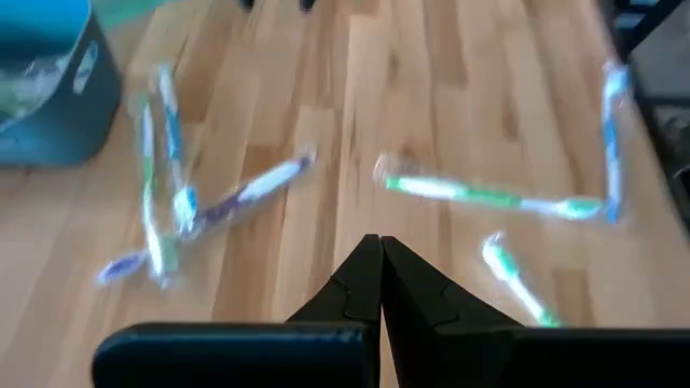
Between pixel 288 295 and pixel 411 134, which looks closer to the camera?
pixel 288 295

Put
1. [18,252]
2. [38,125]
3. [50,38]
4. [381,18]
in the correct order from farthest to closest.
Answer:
[381,18], [50,38], [18,252], [38,125]

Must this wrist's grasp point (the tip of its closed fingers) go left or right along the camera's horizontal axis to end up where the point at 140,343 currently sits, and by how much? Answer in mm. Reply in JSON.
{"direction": "left", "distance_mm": 31}

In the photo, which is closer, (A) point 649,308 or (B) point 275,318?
(B) point 275,318

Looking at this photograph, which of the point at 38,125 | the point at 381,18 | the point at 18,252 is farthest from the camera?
the point at 381,18

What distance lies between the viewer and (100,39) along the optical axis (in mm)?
295

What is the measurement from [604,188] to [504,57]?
0.180 m

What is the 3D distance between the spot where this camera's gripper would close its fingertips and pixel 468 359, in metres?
0.063

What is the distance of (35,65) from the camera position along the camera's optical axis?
0.316 meters

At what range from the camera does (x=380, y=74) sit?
37.7 centimetres

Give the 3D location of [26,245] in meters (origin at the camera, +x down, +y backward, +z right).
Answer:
(0.038, -0.273, -0.253)

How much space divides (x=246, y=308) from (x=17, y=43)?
0.336 meters

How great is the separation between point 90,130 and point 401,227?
0.279 meters

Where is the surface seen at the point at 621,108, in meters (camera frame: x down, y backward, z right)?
(-0.095, -0.372, 0.296)

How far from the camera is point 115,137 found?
32.0 centimetres

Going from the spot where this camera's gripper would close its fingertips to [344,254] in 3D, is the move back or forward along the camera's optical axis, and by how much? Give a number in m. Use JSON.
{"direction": "forward", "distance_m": 0.178}

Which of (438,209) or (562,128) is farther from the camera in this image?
(562,128)

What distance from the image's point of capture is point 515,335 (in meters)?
0.036

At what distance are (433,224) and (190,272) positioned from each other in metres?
0.204

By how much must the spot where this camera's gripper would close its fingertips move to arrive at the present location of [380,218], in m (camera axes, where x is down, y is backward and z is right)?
(0.000, -0.194, 0.018)

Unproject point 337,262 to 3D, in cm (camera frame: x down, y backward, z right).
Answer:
(5.3, -28.4, -0.7)

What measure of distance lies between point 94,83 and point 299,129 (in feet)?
0.577

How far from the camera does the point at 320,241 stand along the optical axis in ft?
0.956

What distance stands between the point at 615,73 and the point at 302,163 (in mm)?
366

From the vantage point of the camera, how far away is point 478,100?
0.371 meters

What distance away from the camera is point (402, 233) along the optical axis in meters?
0.299

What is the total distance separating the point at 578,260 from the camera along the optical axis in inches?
11.76
